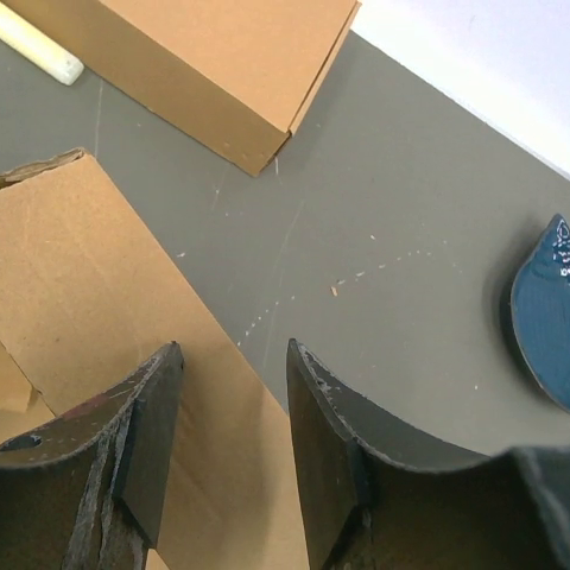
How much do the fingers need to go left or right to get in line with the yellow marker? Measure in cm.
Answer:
left 14 centimeters
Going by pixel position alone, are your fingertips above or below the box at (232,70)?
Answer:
below
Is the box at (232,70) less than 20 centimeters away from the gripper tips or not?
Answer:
no
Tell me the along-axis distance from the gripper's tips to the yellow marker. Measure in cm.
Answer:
28 centimeters
